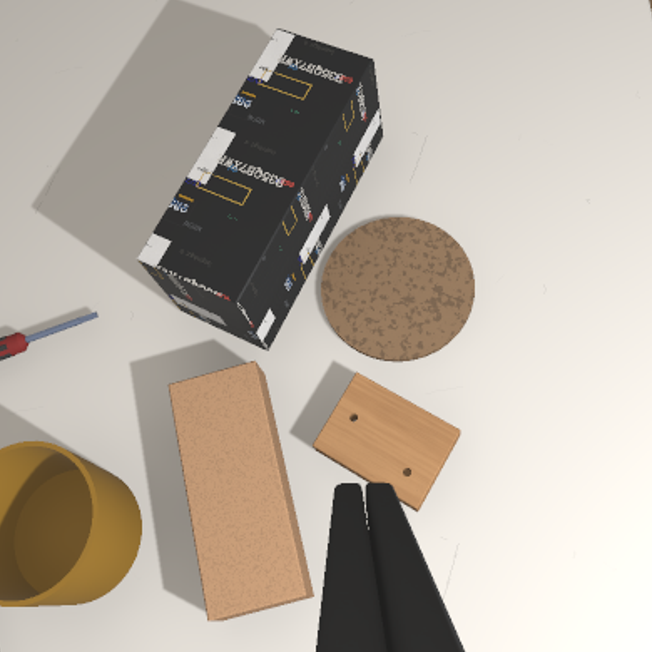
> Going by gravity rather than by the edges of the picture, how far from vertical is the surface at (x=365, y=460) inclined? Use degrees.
90
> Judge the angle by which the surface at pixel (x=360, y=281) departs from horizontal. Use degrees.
0
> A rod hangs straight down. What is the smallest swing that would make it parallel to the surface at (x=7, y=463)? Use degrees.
2
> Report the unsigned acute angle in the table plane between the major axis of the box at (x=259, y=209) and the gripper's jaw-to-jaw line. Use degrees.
62
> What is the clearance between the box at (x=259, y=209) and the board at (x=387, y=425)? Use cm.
5
